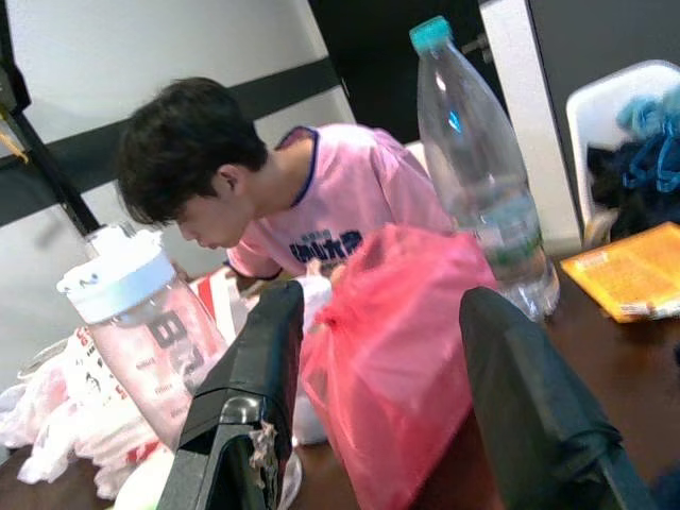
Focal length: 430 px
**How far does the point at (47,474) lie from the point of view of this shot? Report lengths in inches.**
16.5

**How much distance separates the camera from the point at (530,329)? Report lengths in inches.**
3.1

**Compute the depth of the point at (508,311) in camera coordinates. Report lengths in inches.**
3.4

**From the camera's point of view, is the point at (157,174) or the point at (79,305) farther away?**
point at (157,174)

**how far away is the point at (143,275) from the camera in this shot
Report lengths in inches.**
11.1

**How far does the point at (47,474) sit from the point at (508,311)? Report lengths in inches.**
19.9

